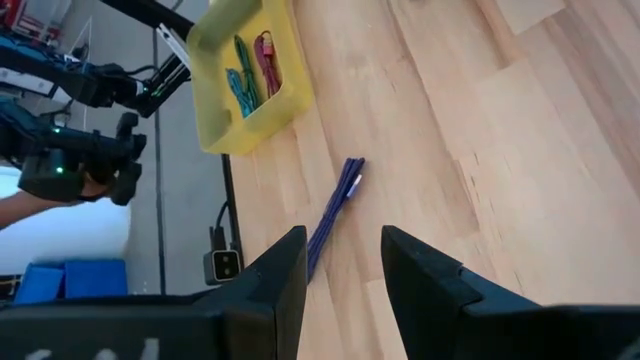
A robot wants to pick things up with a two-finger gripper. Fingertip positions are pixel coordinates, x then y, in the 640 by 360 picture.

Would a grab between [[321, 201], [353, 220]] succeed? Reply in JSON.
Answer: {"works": true}

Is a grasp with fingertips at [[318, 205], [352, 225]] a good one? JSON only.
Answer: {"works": true}

